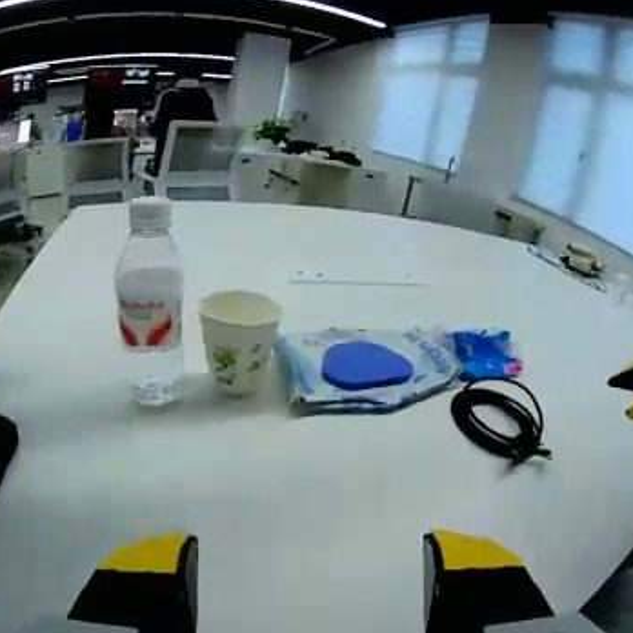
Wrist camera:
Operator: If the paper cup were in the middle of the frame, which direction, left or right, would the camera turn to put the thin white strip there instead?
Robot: right
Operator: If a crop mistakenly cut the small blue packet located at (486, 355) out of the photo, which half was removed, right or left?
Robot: right
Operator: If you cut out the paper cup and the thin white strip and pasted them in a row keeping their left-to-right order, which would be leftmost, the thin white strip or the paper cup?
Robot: the paper cup
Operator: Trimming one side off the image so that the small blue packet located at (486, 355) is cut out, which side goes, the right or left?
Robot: right
